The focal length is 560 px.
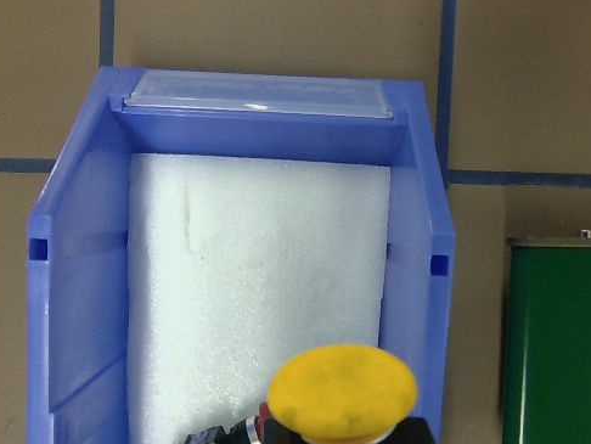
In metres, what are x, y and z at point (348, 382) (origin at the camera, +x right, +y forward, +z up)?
(0.015, 0.156, -0.045)

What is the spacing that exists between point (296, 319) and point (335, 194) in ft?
0.288

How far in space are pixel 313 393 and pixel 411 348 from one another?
14.9 cm

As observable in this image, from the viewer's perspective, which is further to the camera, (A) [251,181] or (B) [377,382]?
(A) [251,181]

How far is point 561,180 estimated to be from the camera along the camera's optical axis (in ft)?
1.334

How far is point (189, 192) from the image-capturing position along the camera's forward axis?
1.232 ft

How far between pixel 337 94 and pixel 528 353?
0.196 m

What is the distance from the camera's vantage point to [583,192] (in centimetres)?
40.7

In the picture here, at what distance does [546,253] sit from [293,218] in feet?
0.519

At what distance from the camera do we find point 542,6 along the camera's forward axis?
40.5 cm

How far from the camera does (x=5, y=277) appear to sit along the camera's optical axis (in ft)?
1.324

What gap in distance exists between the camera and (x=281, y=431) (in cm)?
14.5

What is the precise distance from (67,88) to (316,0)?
18.6 centimetres

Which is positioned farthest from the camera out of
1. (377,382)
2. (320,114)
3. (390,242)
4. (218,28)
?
(218,28)

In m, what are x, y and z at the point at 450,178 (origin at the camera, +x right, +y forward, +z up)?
(0.111, 0.406, 0.031)

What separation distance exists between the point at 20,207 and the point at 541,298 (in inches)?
13.98

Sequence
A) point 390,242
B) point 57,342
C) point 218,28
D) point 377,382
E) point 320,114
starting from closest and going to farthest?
1. point 377,382
2. point 57,342
3. point 320,114
4. point 390,242
5. point 218,28

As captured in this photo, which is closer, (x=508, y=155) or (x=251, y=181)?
(x=251, y=181)

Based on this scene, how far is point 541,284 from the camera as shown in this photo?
33.7 cm

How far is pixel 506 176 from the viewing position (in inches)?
16.00

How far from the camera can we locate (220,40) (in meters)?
0.404

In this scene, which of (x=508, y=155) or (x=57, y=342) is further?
(x=508, y=155)

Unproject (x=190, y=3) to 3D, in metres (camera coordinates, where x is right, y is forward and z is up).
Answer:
(-0.073, 0.403, 0.153)
